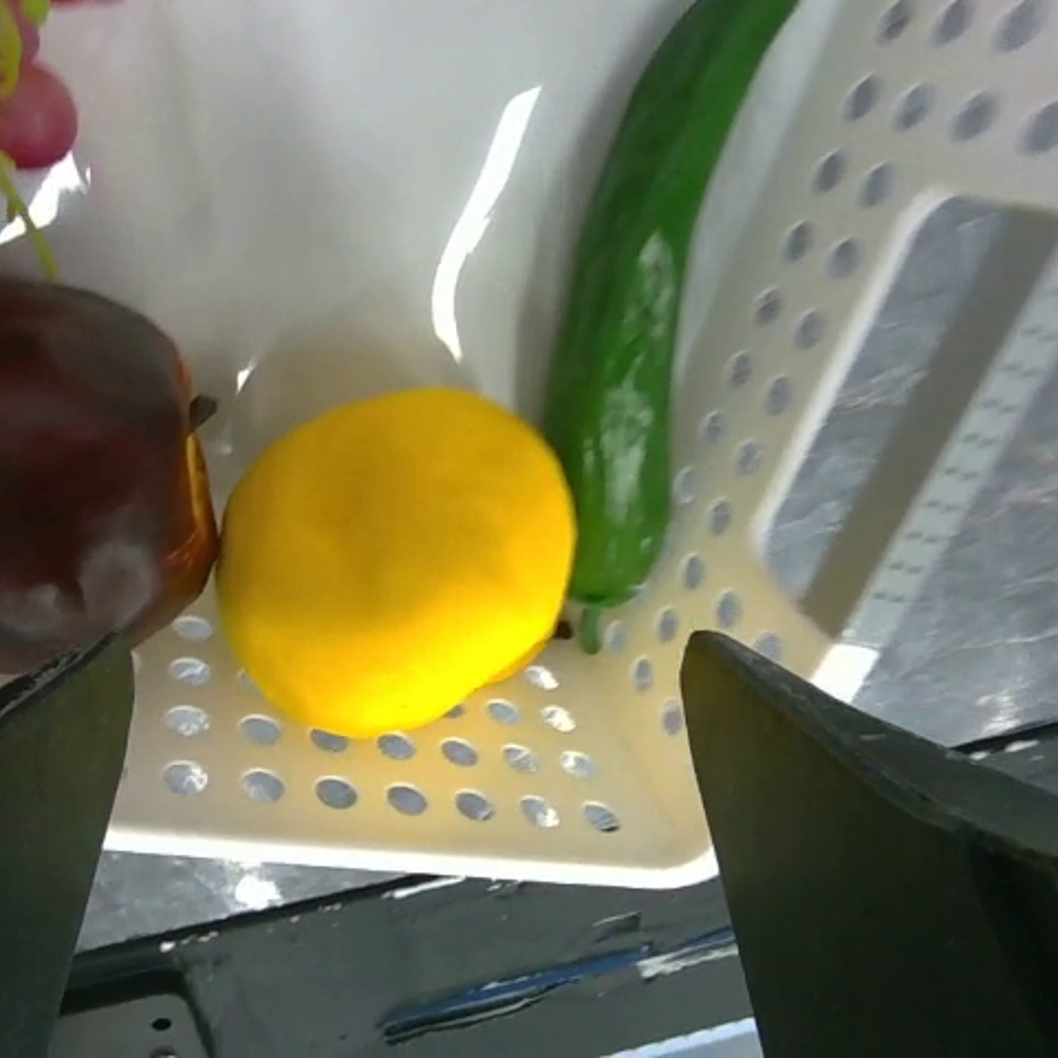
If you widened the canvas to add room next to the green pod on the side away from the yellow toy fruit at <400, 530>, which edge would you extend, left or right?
Right
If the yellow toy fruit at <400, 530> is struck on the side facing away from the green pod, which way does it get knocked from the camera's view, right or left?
Right
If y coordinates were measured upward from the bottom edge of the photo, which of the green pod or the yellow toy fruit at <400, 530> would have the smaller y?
The yellow toy fruit
